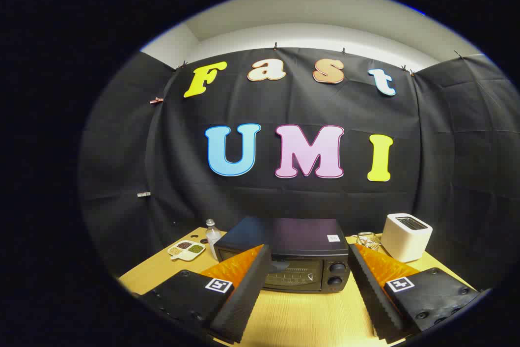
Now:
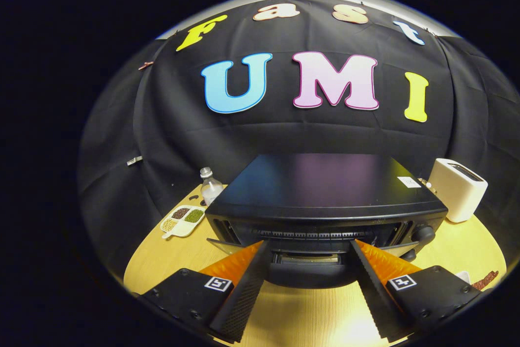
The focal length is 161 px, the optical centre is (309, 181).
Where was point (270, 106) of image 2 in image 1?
[257, 174]
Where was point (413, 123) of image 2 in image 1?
[376, 184]
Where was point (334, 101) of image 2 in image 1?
[306, 172]
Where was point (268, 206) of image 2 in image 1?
[245, 246]
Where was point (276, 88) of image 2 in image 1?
[263, 157]
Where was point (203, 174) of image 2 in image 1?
[208, 223]
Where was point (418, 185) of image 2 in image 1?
[338, 240]
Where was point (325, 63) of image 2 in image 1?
[301, 137]
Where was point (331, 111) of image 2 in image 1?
[304, 180]
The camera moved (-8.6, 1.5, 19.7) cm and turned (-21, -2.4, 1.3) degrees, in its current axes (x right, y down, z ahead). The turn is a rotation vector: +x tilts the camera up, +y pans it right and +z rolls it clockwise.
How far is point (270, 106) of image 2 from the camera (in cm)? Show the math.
Same point in image 1: (257, 174)
Lens distortion: too large to triangulate
Estimated depth ≈ 58.0 cm
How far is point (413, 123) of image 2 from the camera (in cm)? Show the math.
Same point in image 1: (376, 184)
Lens distortion: too large to triangulate
Estimated depth ≈ 62.5 cm
